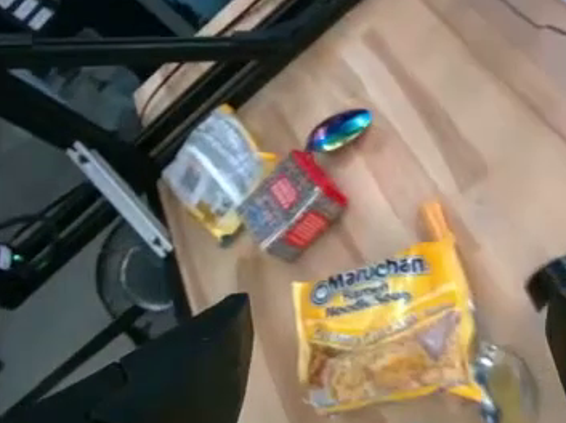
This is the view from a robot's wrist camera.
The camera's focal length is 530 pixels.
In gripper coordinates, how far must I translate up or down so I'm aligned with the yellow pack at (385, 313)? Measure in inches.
Go 5 inches down.

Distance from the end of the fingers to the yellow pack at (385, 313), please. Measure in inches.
Estimated at 11 inches.

